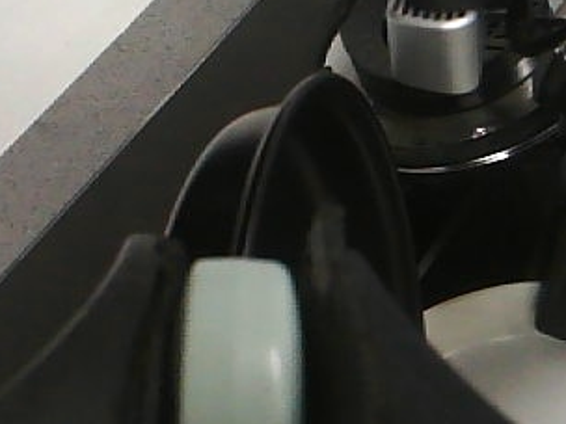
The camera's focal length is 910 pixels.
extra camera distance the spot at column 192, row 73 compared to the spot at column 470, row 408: 529mm.
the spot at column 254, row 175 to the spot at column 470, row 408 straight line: 84mm.
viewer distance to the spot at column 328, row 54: 557mm.
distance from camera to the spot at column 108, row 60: 665mm.
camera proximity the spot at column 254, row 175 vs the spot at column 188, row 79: The spot at column 254, row 175.
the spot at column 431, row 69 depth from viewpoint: 245mm.
